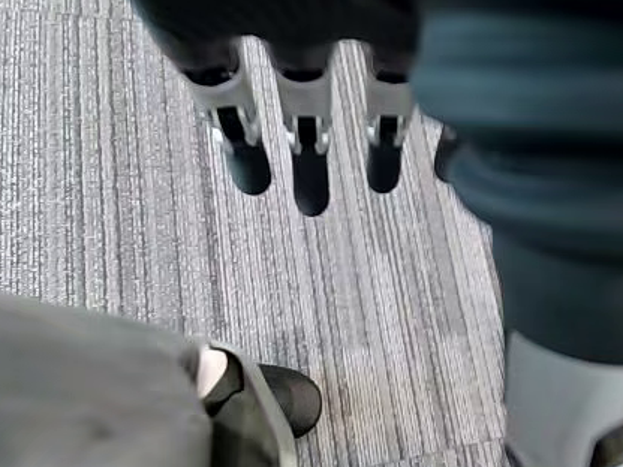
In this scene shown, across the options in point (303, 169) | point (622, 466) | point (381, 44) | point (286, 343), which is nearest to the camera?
point (622, 466)

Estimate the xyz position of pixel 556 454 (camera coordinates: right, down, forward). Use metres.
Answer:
(0.035, 0.031, 0.058)

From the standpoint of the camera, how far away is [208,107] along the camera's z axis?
0.149 meters

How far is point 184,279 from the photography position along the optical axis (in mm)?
434

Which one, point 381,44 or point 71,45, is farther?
point 71,45

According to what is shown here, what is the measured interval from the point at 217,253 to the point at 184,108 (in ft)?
0.526

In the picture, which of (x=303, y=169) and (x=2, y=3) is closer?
(x=303, y=169)

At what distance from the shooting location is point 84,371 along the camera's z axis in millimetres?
104

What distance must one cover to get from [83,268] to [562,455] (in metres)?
0.438

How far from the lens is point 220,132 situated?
167mm

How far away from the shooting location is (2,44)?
19.47 inches

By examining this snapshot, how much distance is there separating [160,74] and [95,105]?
0.237 ft

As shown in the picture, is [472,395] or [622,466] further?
[472,395]

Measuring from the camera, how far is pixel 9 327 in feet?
0.336

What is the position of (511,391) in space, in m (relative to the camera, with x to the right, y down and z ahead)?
(0.029, 0.023, 0.061)

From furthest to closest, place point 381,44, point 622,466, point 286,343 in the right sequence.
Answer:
point 286,343 → point 381,44 → point 622,466

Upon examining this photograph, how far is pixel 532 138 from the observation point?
0.045m

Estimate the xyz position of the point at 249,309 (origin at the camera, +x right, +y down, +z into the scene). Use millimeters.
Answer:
(-57, 72, 431)

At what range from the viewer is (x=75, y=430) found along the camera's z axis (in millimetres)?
95

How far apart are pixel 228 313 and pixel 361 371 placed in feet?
0.451

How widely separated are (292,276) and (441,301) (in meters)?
0.157

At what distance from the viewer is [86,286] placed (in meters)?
0.421

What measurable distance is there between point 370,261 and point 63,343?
379 mm
